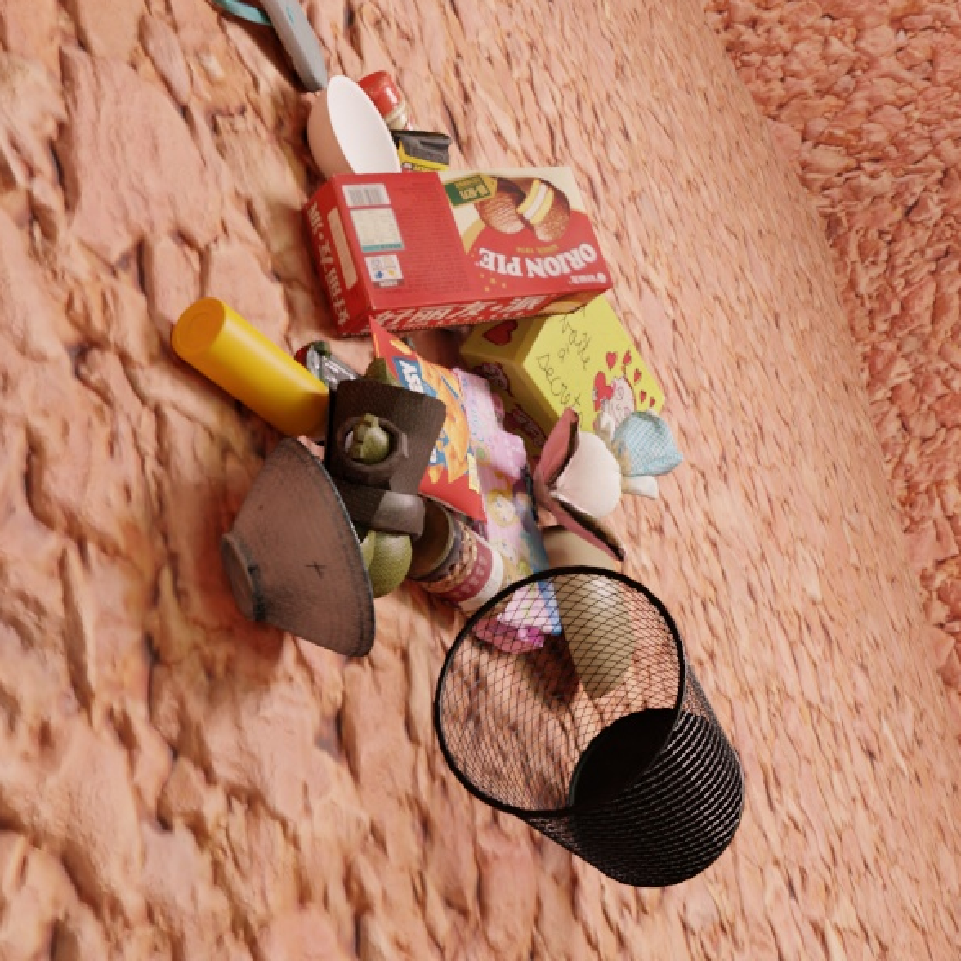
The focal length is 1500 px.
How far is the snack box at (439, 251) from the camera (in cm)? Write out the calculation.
Endpoints: (311, 259), (598, 241)
Real size: about 22.7 cm
Size in the image = sqrt((598 - 311)^2 + (259 - 241)^2) = 288 px
Distance from the camera = focal length * real size / size in the image = 1500 * 22.7 / 288 = 118.2 cm
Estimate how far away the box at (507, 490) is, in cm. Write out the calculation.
Endpoints: (472, 374), (509, 585)
Real size: about 17.3 cm
Size in the image = sqrt((509 - 472)^2 + (585 - 374)^2) = 214 px
Distance from the camera = focal length * real size / size in the image = 1500 * 17.3 / 214 = 121.3 cm
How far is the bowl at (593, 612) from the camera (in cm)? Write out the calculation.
Endpoints: (564, 528), (601, 697)
Real size: about 14.7 cm
Size in the image = sqrt((601 - 564)^2 + (697 - 528)^2) = 173 px
Distance from the camera = focal length * real size / size in the image = 1500 * 14.7 / 173 = 127.5 cm
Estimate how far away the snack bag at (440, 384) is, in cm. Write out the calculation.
Endpoints: (379, 325), (476, 528)
Real size: about 16.8 cm
Size in the image = sqrt((476 - 379)^2 + (528 - 325)^2) = 225 px
Distance from the camera = focal length * real size / size in the image = 1500 * 16.8 / 225 = 112.0 cm
